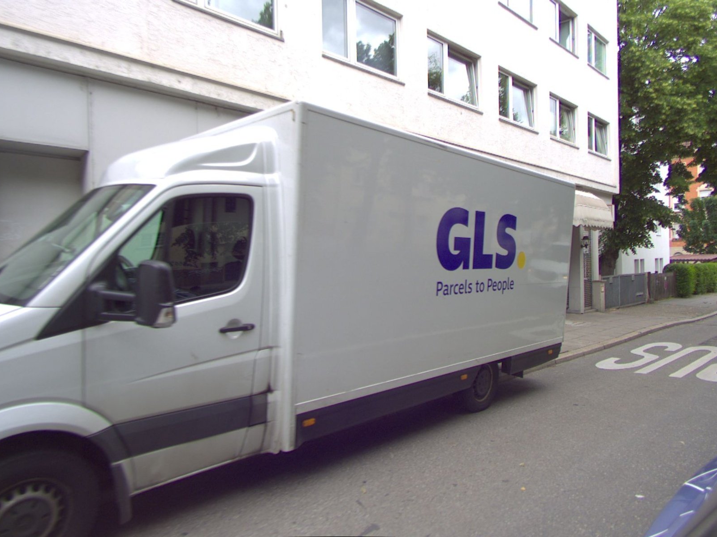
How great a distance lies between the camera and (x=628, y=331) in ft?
35.0

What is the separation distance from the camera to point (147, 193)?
2.53m

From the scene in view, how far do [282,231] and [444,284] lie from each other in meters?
1.76

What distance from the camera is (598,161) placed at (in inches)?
594

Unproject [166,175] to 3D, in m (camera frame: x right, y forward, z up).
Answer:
(-1.18, 2.70, 0.55)

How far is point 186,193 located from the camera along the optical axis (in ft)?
8.81

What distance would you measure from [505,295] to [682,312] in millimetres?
14194

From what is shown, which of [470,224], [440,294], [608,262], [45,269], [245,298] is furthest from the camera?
[608,262]

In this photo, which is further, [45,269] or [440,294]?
[440,294]

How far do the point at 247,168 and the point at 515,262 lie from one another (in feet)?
10.9

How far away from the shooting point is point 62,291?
2.26 metres

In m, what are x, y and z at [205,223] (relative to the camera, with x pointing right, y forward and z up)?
(-0.96, 2.76, 0.27)

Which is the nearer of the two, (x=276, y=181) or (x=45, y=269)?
(x=45, y=269)

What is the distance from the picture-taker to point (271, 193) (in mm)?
3163

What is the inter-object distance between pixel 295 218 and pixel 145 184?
0.97 metres

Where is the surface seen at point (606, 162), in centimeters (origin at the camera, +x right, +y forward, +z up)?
(853, 1565, 353)

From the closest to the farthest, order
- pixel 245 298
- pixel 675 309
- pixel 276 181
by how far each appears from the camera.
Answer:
pixel 245 298
pixel 276 181
pixel 675 309

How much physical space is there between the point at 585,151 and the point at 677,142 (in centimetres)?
744

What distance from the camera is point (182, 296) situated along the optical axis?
2.62 meters

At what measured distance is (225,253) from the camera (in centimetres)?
308

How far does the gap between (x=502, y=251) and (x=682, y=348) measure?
6.56 meters

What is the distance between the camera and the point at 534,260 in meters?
5.44

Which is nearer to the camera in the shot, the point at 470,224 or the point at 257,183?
the point at 257,183
